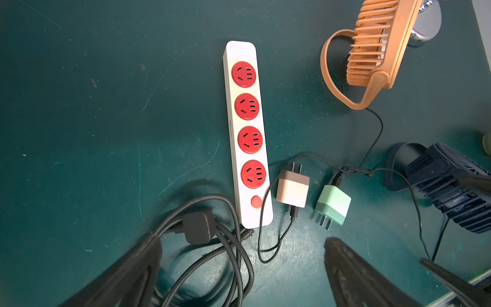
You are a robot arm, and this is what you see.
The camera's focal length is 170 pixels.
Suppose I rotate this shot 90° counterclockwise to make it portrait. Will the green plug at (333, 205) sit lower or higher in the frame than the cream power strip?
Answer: higher
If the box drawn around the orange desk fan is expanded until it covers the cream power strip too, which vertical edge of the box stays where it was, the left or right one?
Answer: right
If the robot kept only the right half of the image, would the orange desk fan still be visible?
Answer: yes
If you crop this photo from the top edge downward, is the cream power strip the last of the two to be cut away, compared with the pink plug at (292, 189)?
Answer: no
